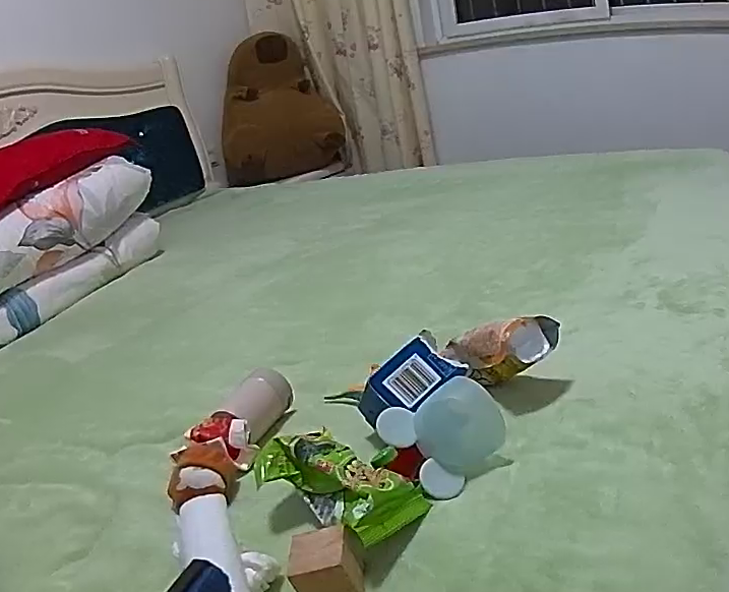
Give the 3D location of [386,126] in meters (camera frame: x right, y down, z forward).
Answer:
(0.076, -0.718, 2.589)

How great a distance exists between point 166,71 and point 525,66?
4.751 ft

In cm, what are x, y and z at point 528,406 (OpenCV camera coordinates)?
(13.3, 9.0, 49.2)

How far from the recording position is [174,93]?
242.1cm

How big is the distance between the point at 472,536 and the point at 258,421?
0.813 ft

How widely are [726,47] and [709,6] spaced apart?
266 millimetres

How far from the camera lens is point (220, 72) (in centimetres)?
267.0

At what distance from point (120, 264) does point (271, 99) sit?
1.320 m

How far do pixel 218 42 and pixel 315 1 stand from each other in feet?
1.530

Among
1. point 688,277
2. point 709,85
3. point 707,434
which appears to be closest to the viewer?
point 707,434

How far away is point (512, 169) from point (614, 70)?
0.915 metres

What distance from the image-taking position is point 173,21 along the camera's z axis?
2429mm

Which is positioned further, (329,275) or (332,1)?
(332,1)

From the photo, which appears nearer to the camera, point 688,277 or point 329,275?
point 688,277

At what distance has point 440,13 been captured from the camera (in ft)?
8.244

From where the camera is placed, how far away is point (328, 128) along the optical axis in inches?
103.39

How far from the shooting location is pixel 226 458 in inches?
19.05

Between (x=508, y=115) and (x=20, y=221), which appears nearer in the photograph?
(x=20, y=221)

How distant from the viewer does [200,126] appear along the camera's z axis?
8.474ft

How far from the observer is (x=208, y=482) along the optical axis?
45.8 centimetres

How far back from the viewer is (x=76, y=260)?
1463 millimetres

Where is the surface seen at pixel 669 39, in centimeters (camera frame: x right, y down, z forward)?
(107.3, -100.5, 199.7)

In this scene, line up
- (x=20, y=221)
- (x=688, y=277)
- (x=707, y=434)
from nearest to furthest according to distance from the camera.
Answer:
(x=707, y=434) < (x=688, y=277) < (x=20, y=221)
